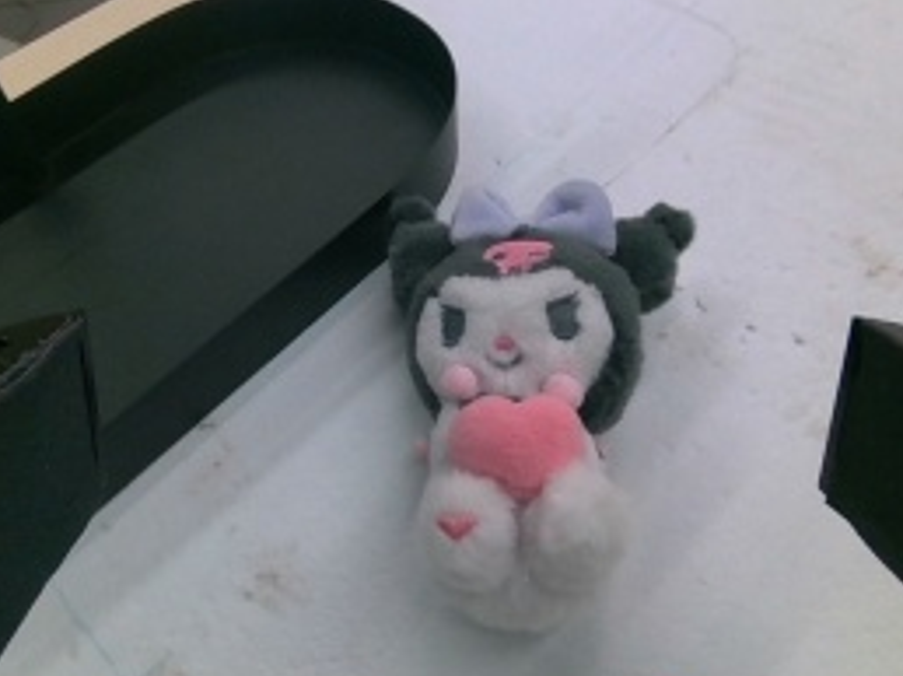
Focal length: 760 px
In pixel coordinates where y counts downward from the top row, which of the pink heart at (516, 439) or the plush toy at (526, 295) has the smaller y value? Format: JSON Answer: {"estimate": "the plush toy"}
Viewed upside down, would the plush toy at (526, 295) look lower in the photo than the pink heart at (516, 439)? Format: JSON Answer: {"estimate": "yes"}
